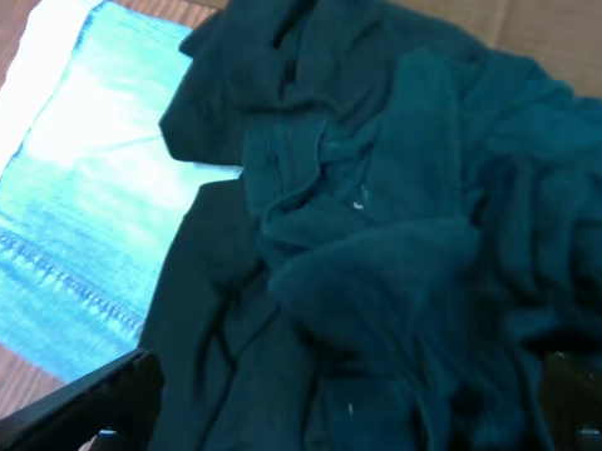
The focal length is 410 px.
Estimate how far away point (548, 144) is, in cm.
20.9
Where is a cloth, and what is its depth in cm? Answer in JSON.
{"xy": [62, 239], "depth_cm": 24.2}
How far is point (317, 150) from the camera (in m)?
0.207
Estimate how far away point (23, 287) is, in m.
0.237
